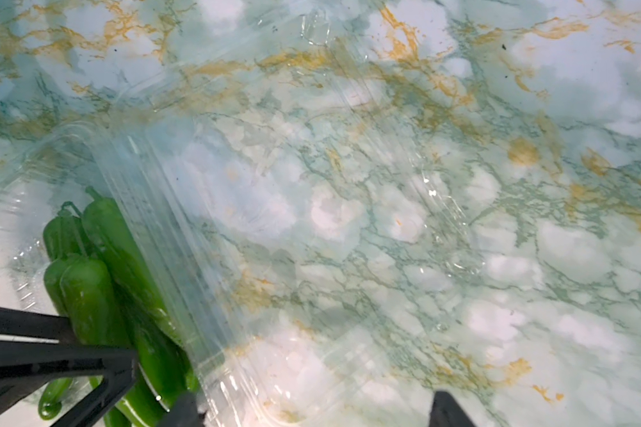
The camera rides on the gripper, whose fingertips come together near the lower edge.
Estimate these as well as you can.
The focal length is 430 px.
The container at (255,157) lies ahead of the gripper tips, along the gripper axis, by sixteen centimetres.
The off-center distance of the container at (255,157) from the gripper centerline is three centimetres left.
